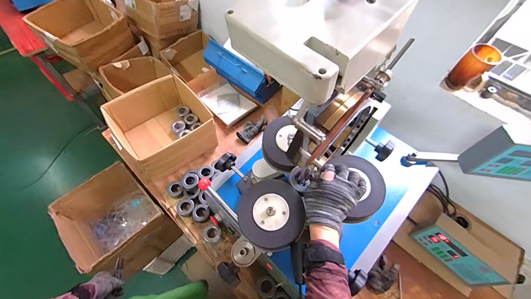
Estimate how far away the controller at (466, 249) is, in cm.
76.3
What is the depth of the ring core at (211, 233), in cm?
80.6
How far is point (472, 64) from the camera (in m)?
0.639
